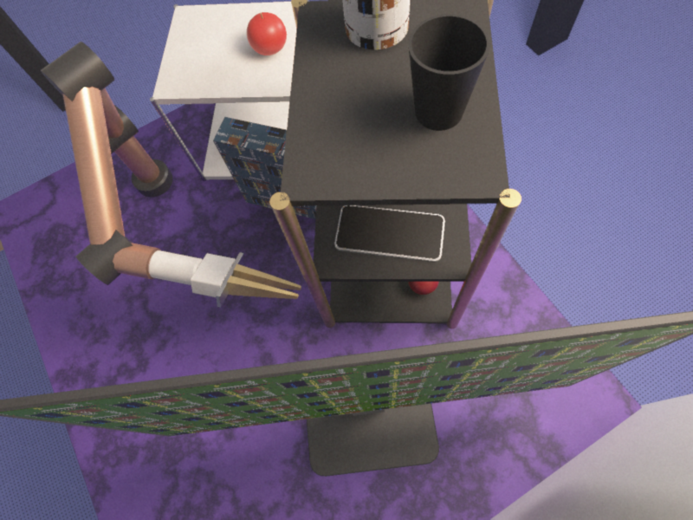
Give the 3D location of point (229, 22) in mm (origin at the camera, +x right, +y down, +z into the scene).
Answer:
(-215, -438, 884)

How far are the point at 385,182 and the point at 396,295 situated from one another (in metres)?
0.45

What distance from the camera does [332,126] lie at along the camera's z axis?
1.703 feet

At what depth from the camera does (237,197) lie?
103.7 centimetres

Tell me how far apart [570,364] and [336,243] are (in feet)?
1.15

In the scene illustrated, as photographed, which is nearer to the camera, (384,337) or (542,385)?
(542,385)

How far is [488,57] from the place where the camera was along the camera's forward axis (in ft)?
1.77

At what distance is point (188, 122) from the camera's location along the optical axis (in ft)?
3.70

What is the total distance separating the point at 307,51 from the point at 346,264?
28.9cm

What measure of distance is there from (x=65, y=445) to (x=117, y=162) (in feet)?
3.63

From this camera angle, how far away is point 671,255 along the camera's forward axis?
1734 mm

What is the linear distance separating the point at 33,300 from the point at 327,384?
0.83 meters

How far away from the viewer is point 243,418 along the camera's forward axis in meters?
0.60

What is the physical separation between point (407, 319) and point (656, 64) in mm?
1947

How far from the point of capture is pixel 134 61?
2.32 metres

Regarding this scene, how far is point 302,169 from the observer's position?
1.641ft

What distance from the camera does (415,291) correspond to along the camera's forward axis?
2.890 ft

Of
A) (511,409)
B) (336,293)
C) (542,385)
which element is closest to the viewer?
(542,385)

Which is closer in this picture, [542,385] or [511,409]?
[542,385]

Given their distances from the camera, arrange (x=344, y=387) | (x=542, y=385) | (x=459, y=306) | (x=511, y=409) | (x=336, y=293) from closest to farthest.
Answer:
(x=344, y=387)
(x=542, y=385)
(x=459, y=306)
(x=511, y=409)
(x=336, y=293)

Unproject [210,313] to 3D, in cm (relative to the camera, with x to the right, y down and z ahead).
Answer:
(-26.5, 10.4, 93.8)

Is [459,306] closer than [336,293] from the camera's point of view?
Yes

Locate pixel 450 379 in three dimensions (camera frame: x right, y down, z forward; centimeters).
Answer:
(10.6, 12.2, 49.1)
